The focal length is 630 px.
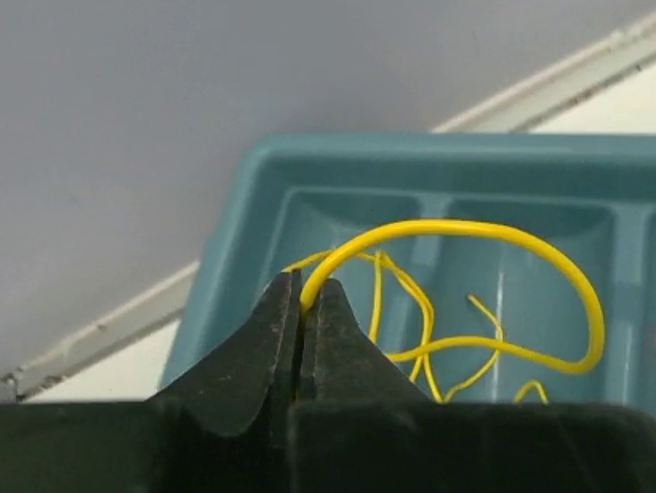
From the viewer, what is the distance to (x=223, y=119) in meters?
0.41

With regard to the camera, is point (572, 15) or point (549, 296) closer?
point (549, 296)

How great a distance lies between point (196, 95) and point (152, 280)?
206 millimetres

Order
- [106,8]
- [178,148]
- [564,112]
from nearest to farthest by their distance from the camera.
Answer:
[106,8] < [178,148] < [564,112]

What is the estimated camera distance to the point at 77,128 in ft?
1.22

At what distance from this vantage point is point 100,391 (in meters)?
0.52

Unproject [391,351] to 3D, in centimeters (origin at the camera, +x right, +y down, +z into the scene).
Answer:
(3.7, 6.1, 36.8)

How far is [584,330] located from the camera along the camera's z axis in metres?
0.38

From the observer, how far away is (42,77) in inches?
13.19

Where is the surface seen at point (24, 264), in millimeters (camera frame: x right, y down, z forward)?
(-222, 13, 460)

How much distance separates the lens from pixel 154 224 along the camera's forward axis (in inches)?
18.76

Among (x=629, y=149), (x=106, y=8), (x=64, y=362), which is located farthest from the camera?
(x=64, y=362)

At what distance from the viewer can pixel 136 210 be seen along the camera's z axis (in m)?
0.46

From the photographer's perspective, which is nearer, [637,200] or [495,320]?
[637,200]

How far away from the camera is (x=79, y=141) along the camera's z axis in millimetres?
382

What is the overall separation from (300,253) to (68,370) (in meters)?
0.25

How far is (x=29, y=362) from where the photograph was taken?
57.1 cm

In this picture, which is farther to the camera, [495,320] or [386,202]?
[386,202]

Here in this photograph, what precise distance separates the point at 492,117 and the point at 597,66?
0.291ft

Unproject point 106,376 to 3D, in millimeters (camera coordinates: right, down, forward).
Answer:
(-184, 108, 527)

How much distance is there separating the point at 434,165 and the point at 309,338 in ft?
1.00

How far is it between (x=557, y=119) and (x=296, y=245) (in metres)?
0.22
